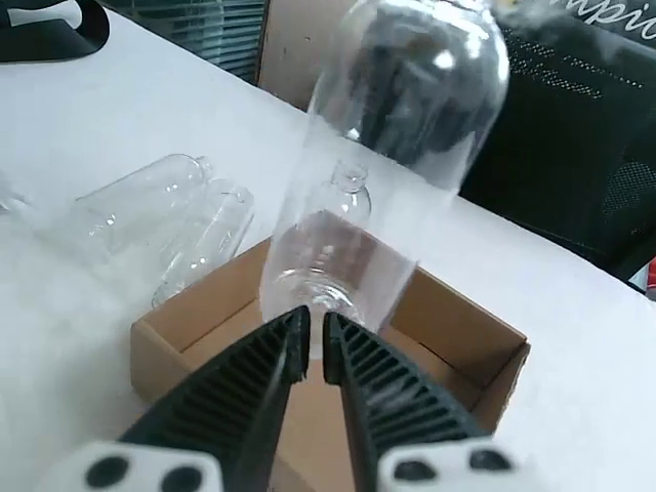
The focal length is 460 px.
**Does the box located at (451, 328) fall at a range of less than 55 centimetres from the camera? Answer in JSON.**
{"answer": true}

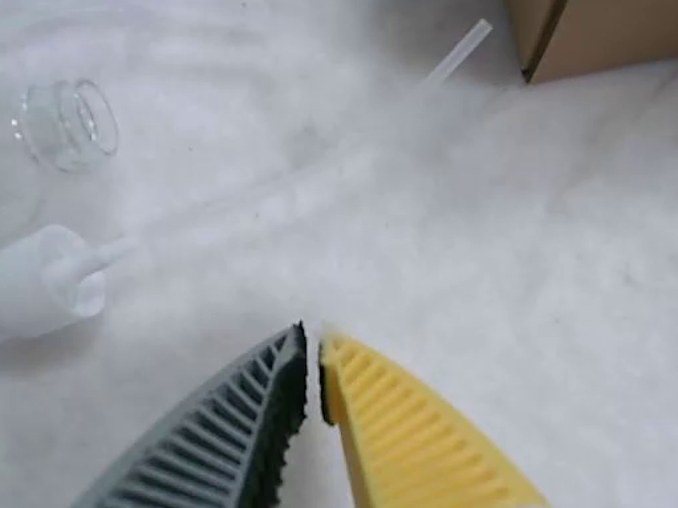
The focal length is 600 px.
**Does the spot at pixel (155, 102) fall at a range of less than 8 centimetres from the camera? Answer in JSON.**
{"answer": false}

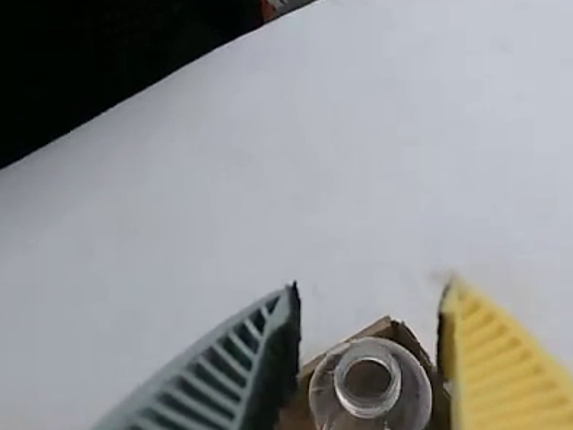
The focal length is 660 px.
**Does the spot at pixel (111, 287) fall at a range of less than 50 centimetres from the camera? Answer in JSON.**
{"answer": true}

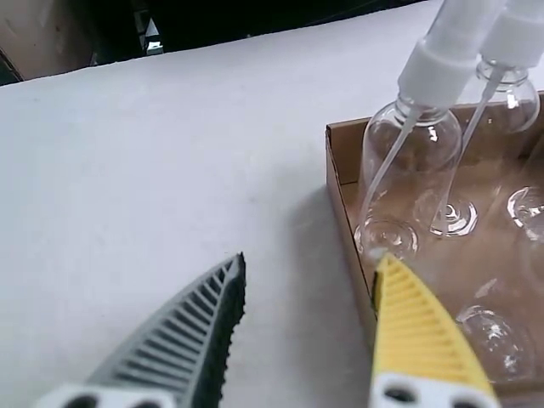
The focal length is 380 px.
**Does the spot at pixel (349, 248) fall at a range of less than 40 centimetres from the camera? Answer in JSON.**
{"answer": true}

